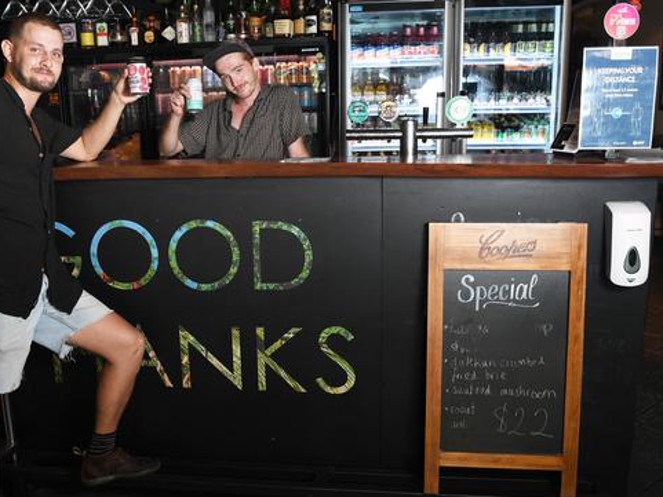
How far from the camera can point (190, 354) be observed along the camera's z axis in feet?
8.47

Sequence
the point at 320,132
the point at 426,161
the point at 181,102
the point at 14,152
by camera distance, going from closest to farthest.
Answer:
the point at 14,152 < the point at 426,161 < the point at 181,102 < the point at 320,132

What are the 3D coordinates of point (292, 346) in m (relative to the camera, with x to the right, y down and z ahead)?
(-0.14, 0.36, 2.53)

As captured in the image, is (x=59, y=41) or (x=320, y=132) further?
(x=320, y=132)

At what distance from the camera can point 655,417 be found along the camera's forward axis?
3.31 meters

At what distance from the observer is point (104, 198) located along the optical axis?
2.51 metres

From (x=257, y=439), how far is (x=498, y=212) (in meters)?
1.22

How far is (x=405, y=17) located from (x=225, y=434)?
364cm

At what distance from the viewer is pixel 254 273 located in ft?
8.17

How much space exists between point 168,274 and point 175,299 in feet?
0.32

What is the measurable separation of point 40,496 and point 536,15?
14.7 feet

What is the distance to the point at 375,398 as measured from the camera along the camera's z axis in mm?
2547

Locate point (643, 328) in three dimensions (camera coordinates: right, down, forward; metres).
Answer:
(1.05, 0.27, 2.41)

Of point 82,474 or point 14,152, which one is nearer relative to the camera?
point 14,152

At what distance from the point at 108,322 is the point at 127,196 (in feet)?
1.59

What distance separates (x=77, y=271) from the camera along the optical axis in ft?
8.40

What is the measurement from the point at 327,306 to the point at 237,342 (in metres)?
0.36

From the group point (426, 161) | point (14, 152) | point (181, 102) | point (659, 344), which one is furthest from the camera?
point (659, 344)

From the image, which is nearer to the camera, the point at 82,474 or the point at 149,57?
the point at 82,474

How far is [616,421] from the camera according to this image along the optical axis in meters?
2.48

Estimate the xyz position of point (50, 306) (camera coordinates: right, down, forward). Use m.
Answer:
(-0.91, 0.19, 2.21)

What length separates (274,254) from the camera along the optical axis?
8.11 feet

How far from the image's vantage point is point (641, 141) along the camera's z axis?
2.36 meters
